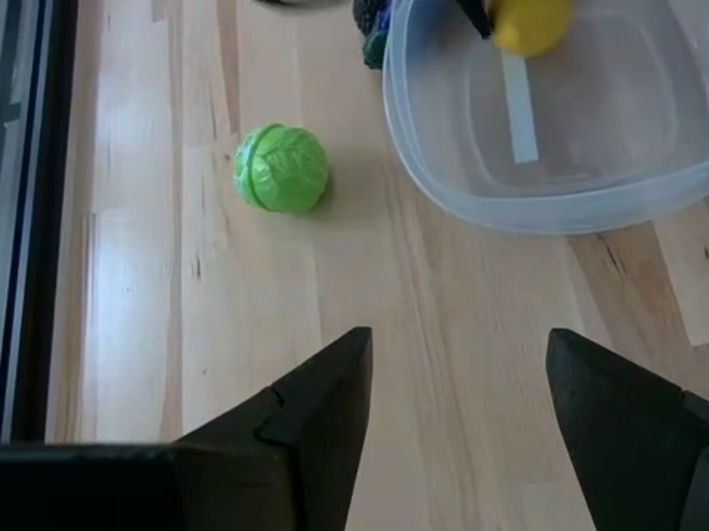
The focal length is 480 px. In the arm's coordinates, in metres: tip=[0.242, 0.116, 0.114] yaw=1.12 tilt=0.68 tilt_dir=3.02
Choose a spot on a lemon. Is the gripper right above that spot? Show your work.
Lemon: at (532, 21)
Spot straight below the gripper: (516, 383)
Offset right in the picture ~ 0.022 m
Offset up in the picture ~ 0.180 m
Picture right, in the arm's axes = (cos(yaw), sin(yaw)) = (cos(1.12), sin(1.12)) = (0.436, 0.900)
Picture up, in the arm's axes = (-sin(yaw), cos(yaw)) = (-0.900, 0.436)
Move = offset right * picture right + offset up * picture up = 0.022 * (0.436, 0.900) + 0.180 * (-0.900, 0.436) = (-0.152, 0.098) m
New position = tip + move = (0.242, 0.116) + (-0.152, 0.098) = (0.090, 0.214) m
Length of the move = sqrt((-0.152)**2 + 0.098**2) = 0.181 m
Lined up (within 0.02 m)? 0.181 >= 0.02, so no
